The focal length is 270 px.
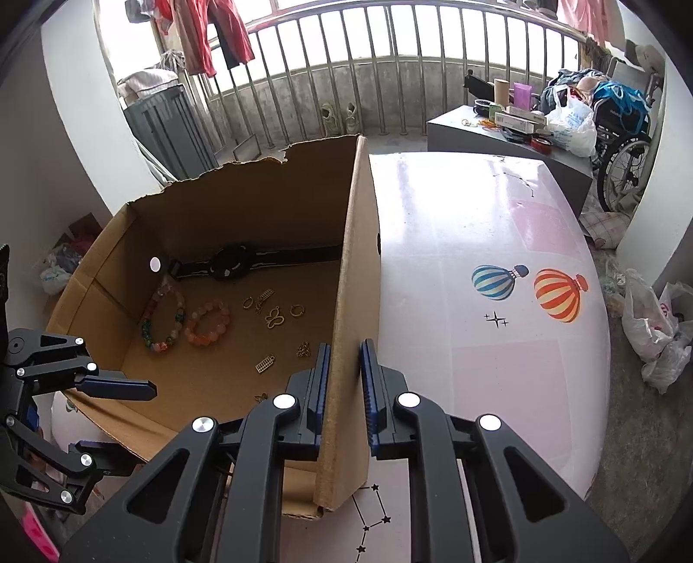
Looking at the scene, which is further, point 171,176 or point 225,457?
point 171,176

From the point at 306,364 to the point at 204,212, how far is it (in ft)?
0.625

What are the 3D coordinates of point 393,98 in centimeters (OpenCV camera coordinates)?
(32.6, -124.5, 141.8)

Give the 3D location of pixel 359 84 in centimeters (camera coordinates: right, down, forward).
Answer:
(10.3, -132.6, 137.6)

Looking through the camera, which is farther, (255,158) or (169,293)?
(255,158)

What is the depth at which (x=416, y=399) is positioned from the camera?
0.247 ft

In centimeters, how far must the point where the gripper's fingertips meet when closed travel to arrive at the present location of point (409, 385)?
7.3

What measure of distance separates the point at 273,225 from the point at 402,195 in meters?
0.164

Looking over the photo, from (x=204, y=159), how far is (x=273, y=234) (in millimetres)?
1387

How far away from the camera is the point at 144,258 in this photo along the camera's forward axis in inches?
10.37

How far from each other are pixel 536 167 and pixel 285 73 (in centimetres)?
175.8

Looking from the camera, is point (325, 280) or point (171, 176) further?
point (171, 176)

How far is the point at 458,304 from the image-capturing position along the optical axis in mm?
209

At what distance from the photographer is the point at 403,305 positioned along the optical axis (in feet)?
0.716

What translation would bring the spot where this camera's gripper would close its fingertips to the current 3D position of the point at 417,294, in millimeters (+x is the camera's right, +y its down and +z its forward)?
(62, -30, 93)

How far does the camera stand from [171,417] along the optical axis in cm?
18.2

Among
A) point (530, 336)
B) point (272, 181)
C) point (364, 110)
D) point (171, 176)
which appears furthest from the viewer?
point (364, 110)

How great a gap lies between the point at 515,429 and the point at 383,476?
0.097 m

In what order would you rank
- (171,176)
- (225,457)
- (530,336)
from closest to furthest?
(225,457), (530,336), (171,176)

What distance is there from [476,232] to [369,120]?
1.721 m

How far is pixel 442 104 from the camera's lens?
54.02 inches

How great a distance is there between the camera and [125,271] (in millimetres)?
233

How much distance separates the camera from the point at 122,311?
230 millimetres

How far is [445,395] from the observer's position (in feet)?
0.544

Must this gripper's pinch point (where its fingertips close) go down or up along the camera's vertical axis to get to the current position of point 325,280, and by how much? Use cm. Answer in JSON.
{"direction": "up", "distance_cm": 4.2}

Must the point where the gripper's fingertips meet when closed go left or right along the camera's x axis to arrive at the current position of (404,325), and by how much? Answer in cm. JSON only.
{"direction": "right", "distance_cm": 4.7}

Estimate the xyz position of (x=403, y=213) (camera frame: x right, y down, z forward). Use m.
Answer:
(0.069, -0.084, 0.293)
